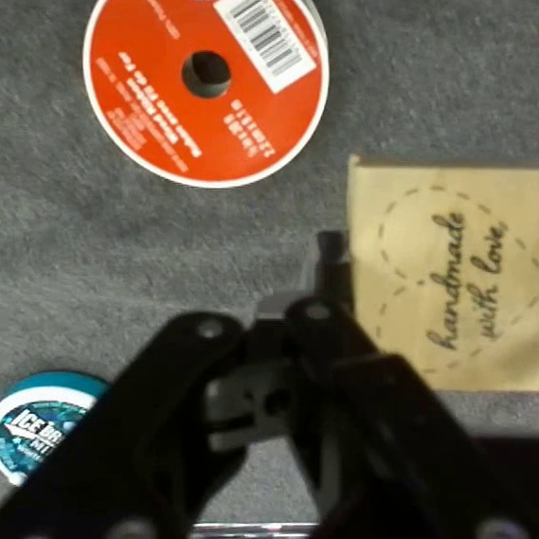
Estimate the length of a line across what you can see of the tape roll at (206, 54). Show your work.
Real span ≈ 10.0 cm
Edge pixels: (83, 63), (327, 63)
Span in the image = 327 - 83 = 244 px
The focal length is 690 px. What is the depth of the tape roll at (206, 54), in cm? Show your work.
Depth = focal length · real span / span in the image = 690 · 10.0 / 244 = 28.3 cm
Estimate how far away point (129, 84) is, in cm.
28.9
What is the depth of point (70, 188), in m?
0.331
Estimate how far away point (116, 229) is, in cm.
34.1
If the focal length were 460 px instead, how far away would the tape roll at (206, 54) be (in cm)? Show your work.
Depth = focal length · real span / span in the image = 460 · 10.0 / 244 = 18.9 cm
